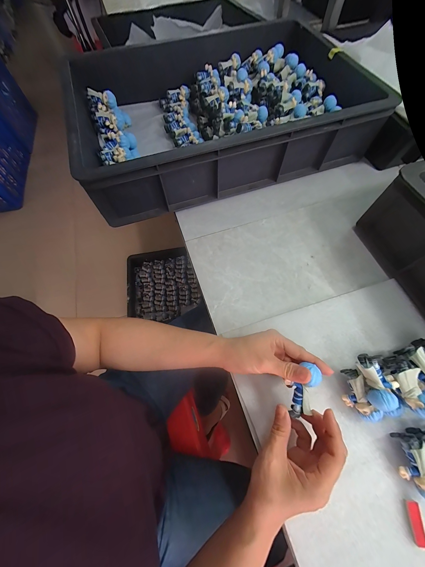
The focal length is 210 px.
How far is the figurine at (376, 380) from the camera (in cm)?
25.6
